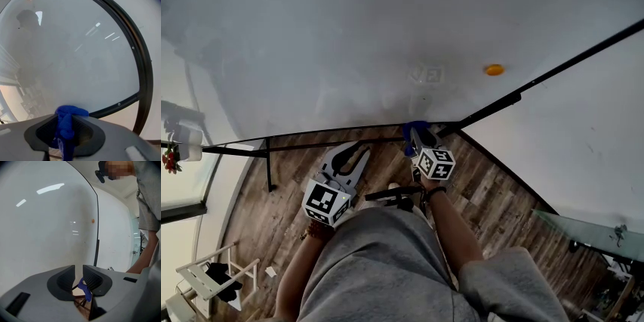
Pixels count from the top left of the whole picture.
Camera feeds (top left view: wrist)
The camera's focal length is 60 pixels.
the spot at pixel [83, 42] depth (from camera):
3.6 inches
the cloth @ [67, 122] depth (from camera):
3.3 inches
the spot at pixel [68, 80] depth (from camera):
4.0 inches
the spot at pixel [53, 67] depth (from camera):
3.8 inches
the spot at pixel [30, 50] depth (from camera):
3.4 inches
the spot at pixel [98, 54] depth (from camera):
3.8 inches
